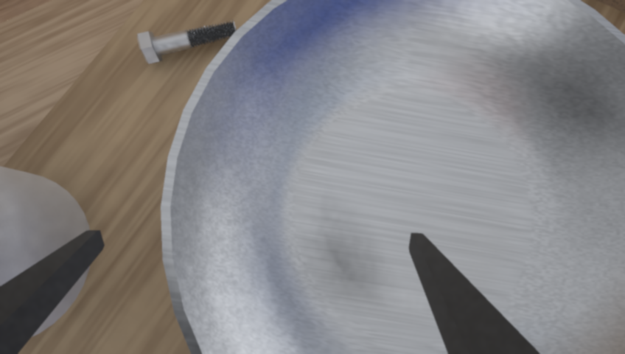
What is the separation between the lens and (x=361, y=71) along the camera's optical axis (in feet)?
0.507

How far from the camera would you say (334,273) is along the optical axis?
147 millimetres

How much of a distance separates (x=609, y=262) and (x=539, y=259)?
23mm

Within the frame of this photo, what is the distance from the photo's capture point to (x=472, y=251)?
152mm

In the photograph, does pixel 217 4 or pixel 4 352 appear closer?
pixel 4 352

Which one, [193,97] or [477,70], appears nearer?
[193,97]

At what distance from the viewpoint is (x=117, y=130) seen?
0.156 meters

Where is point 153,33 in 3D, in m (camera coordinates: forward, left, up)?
(0.164, 0.073, 0.066)

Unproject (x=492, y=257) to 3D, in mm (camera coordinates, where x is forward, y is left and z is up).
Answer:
(152, -77, -35)

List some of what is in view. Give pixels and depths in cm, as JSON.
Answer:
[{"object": "bolt", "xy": [181, 40], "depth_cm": 15.5}, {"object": "bowl", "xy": [392, 158], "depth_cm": 15.7}]

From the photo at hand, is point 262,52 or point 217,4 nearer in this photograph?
point 262,52

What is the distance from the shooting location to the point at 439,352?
0.142 m

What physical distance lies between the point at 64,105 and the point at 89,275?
0.075 meters

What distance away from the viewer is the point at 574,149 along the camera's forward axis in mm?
150

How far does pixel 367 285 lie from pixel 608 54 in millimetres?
129

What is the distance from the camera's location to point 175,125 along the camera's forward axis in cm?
15.8

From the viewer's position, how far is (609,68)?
0.137 meters
